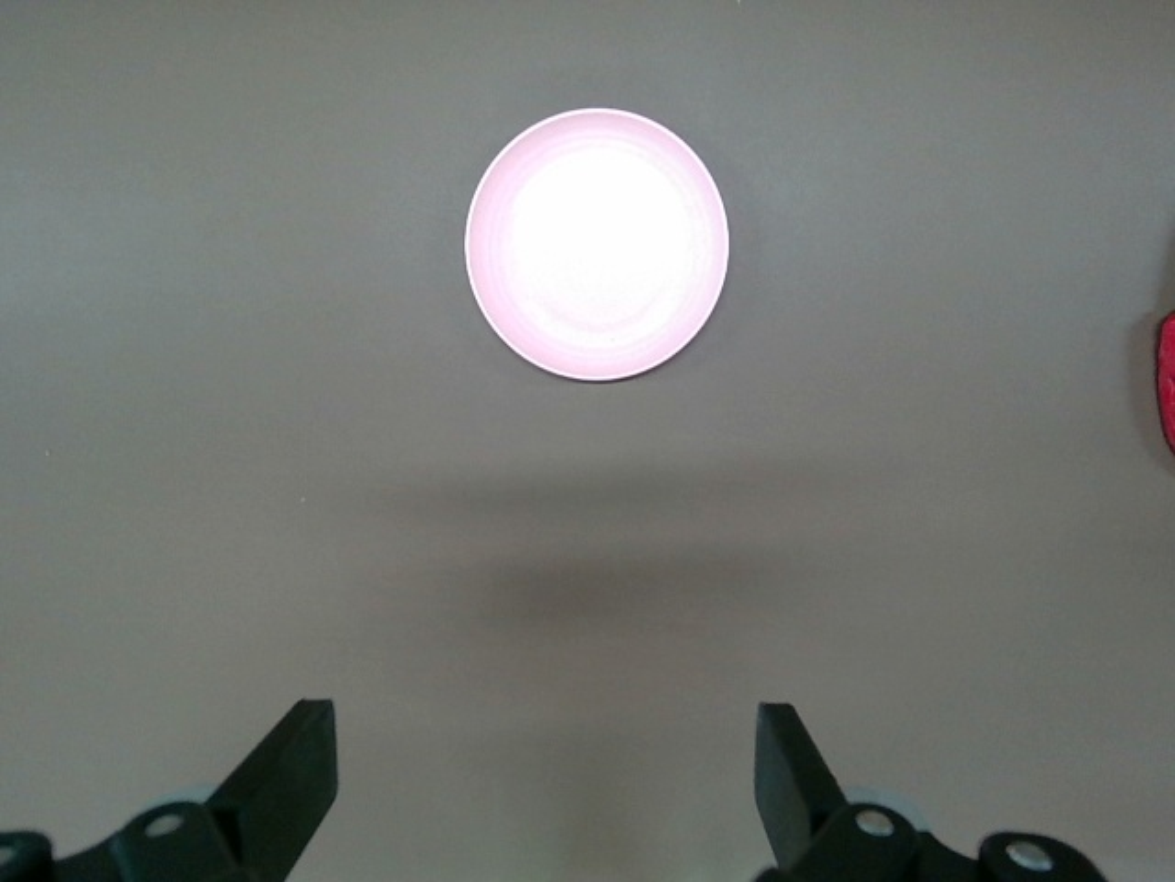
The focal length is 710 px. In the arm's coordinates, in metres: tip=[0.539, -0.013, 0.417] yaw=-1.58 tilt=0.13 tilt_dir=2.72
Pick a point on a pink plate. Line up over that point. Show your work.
Pink plate: at (597, 239)
Where the gripper would land: (607, 419)
Gap right in the picture ≈ -0.005 m
Gap up in the picture ≈ 0.141 m
Picture right, in the arm's axes = (cos(yaw), sin(yaw)) = (cos(-1.58), sin(-1.58)) = (-0.009, -1.000)
Picture up, in the arm's axes = (-sin(yaw), cos(yaw)) = (1.000, -0.009)
Move = gap right × picture right + gap up × picture up = -0.005 × (-0.009, -1.000) + 0.141 × (1.000, -0.009) = (0.141, 0.004) m
New position = tip + move = (0.539, -0.013) + (0.141, 0.004) = (0.680, -0.009) m
Length of the move = √(0.141² + 0.004²) = 0.141 m
Already lined up (within 0.02 m)? 0.141 ≥ 0.02, so no
